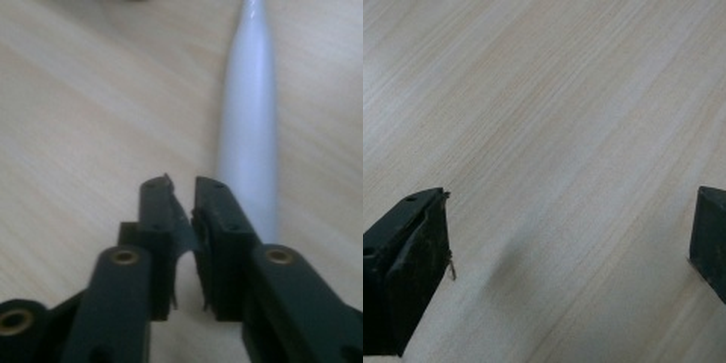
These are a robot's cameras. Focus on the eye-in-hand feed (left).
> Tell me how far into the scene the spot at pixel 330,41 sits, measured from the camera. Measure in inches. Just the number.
8.0
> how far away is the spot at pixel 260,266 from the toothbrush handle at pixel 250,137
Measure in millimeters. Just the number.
96
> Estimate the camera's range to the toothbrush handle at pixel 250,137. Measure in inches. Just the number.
6.1
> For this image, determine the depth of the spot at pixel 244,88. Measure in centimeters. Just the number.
17.0
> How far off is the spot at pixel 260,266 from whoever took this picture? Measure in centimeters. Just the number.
6.8
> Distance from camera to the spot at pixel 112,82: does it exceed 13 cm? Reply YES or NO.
YES.
